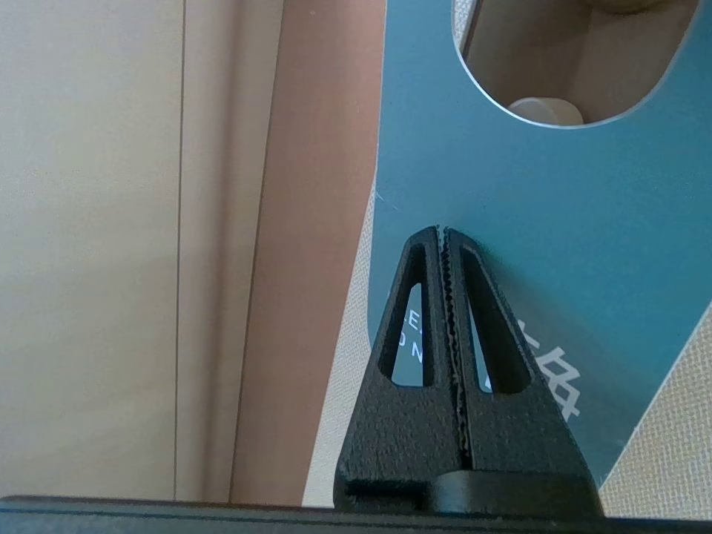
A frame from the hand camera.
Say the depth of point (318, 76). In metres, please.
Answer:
0.445 meters
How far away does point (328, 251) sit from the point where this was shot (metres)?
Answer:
0.489 meters
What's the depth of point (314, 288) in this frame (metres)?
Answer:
0.519 meters
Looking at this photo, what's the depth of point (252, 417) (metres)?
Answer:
0.705 meters
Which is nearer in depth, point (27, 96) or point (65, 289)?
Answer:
point (27, 96)
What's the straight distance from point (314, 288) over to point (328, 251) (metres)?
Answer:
0.051 meters
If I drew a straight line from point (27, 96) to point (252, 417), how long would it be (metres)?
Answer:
0.496 meters
